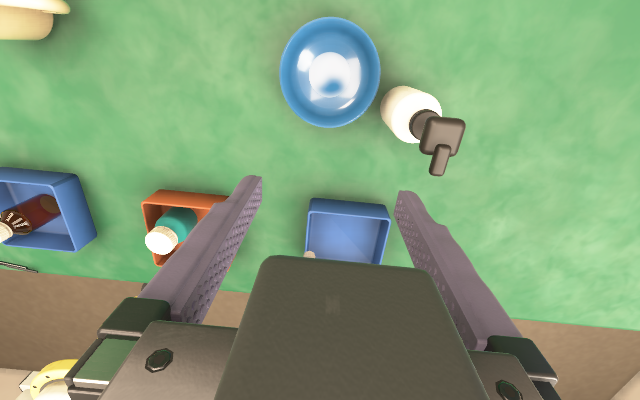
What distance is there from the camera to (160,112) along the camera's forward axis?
31.9 centimetres

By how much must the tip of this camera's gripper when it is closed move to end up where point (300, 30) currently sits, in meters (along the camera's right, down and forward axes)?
(-0.023, -0.148, 0.079)

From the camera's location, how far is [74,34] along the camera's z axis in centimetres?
28.7

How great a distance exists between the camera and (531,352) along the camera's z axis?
0.072m

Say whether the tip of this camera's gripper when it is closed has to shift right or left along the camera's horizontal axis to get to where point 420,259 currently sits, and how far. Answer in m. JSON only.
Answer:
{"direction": "right", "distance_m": 0.038}

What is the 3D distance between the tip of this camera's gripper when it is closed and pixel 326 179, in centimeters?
18.2

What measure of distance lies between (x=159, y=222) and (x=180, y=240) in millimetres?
32

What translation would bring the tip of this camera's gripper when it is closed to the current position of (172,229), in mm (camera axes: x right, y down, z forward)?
(-182, 38, 164)

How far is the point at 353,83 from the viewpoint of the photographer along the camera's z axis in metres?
0.289

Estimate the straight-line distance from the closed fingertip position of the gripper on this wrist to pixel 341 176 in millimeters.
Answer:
181

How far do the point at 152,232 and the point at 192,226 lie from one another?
0.170 feet

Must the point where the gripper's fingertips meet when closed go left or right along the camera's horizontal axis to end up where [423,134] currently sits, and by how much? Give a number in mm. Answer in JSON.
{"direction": "right", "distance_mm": 64}

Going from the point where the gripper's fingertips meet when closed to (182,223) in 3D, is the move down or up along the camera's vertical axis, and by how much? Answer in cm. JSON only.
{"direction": "down", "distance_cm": 3.2}

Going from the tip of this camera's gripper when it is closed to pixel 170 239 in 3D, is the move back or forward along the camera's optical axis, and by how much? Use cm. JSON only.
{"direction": "forward", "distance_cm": 15.2}

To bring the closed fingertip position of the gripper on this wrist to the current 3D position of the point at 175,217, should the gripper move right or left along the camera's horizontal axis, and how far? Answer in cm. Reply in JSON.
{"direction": "left", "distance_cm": 18.3}

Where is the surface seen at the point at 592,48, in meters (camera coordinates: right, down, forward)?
(0.269, -0.149, 0.274)

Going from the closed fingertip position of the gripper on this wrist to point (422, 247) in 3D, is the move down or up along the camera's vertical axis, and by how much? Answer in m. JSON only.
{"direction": "down", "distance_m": 0.023}

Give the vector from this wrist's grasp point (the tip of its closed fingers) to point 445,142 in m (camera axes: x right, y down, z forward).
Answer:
(0.078, -0.035, 0.016)

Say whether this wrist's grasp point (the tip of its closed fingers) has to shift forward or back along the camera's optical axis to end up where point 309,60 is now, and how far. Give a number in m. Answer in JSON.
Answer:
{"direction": "forward", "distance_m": 0.113}

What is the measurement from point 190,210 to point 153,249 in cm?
6.4
